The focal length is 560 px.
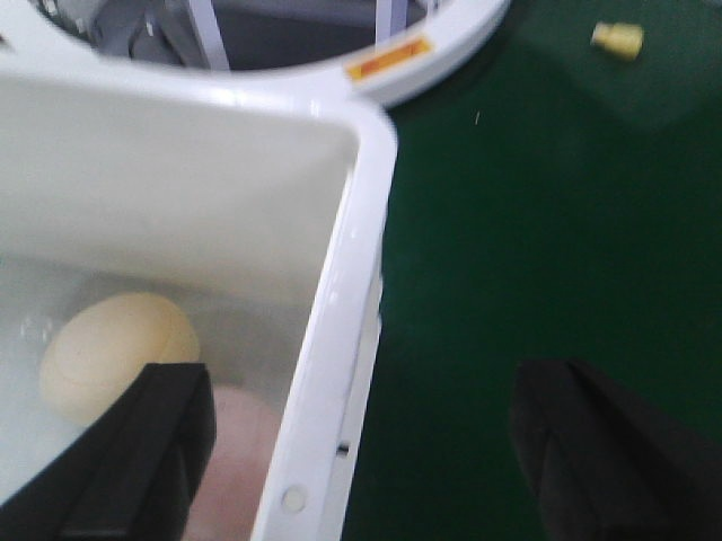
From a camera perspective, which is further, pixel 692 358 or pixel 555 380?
pixel 692 358

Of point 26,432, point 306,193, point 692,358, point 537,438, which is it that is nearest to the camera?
point 537,438

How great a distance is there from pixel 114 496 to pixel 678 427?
0.268ft

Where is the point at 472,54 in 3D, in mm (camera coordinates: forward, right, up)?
(533, 105, 188)

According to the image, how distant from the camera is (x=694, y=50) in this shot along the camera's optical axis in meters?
0.55

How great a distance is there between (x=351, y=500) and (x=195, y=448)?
0.29 meters

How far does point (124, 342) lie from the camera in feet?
0.97

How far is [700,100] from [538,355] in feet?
0.99

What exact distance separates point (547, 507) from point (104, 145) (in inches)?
10.28

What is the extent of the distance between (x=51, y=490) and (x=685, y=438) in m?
0.09

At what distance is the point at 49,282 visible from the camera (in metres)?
0.40

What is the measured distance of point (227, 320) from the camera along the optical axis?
39.0 centimetres

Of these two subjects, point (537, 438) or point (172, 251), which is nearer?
point (537, 438)

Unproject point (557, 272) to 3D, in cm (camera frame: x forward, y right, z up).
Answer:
(43.6, 15.3, -1.6)

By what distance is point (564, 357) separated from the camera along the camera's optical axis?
0.40 meters

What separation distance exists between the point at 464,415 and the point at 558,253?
0.501 ft

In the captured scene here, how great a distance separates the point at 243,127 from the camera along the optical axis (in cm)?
24.4

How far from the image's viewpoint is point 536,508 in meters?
0.36

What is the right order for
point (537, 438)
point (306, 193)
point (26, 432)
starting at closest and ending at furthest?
point (537, 438)
point (306, 193)
point (26, 432)

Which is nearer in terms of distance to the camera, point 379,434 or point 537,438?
point 537,438

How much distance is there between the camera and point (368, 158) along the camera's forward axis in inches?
8.66

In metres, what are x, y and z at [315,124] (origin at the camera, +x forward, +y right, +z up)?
(0.233, -0.019, 0.053)

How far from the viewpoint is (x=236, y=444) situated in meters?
0.28
